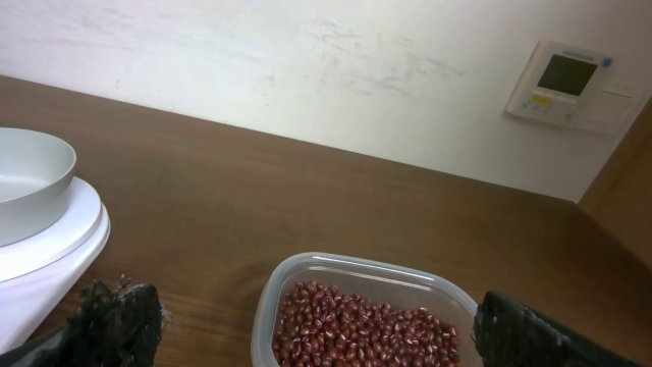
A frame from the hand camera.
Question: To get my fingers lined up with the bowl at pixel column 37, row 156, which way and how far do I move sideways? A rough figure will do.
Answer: Left 26 centimetres.

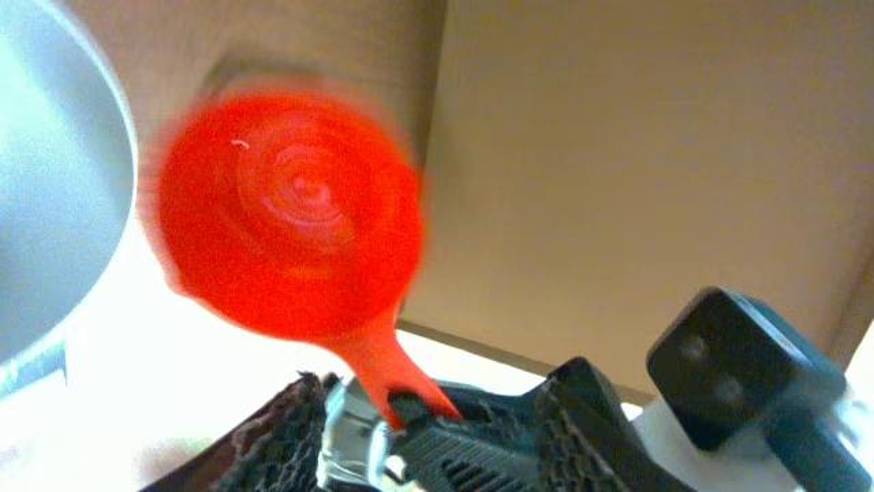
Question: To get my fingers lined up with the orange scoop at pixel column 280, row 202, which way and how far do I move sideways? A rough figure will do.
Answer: Left 3 centimetres.

